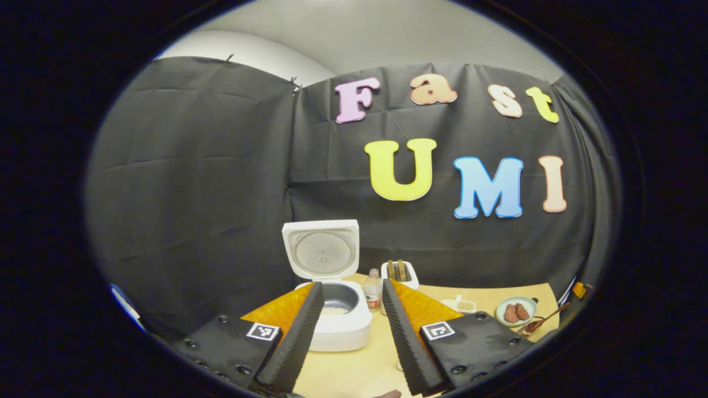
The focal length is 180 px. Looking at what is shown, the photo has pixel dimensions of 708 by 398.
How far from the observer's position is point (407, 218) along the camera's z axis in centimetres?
84.8

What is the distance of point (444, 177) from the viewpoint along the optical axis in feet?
2.448

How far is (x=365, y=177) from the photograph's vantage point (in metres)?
0.927

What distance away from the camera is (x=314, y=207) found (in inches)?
42.25

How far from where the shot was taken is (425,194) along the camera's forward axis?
0.798 meters

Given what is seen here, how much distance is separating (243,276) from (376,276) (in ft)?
2.421

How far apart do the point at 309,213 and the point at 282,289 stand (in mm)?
624

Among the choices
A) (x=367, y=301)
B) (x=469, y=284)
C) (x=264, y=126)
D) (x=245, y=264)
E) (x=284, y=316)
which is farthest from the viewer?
(x=264, y=126)

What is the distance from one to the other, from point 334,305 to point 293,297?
62.7cm

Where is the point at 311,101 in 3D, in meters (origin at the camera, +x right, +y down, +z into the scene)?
(-0.310, -0.821, 1.114)

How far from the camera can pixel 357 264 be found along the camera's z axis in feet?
2.057

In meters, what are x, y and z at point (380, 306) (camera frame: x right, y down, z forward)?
(0.107, 0.493, 0.601)

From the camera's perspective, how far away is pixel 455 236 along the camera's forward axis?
2.436ft

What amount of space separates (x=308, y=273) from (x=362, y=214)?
0.455 m

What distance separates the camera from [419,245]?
826 mm

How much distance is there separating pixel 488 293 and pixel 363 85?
148.7cm

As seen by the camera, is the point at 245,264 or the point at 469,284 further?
the point at 245,264

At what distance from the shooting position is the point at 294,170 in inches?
44.80

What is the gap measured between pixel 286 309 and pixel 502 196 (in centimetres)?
89.6

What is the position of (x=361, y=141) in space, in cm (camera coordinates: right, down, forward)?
(3.9, -36.2, 94.0)

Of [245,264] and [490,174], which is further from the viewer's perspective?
[245,264]

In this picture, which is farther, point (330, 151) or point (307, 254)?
point (330, 151)

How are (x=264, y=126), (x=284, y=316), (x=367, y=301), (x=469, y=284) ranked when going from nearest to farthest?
(x=284, y=316), (x=367, y=301), (x=469, y=284), (x=264, y=126)
